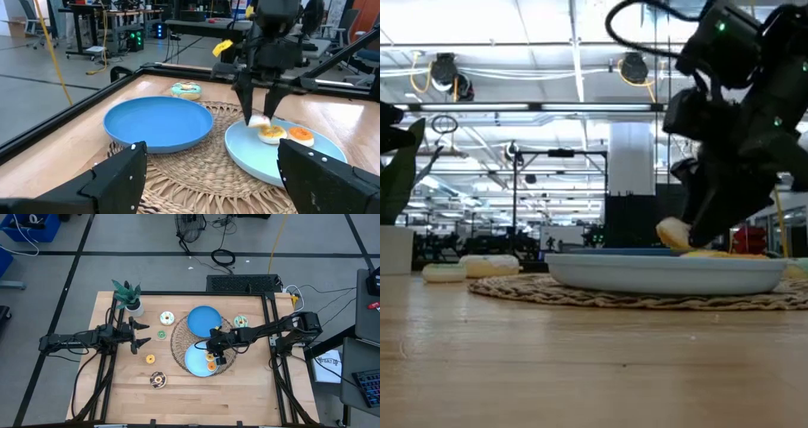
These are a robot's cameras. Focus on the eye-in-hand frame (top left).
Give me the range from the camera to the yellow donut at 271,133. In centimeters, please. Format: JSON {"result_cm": 40.1}
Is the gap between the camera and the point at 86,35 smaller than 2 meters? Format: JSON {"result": false}
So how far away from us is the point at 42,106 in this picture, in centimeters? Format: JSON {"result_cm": 242.7}
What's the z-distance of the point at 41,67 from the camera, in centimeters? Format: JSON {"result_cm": 364.8}
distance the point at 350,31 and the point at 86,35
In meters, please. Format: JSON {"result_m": 4.196}
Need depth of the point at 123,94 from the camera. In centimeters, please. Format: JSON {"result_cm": 60.3}
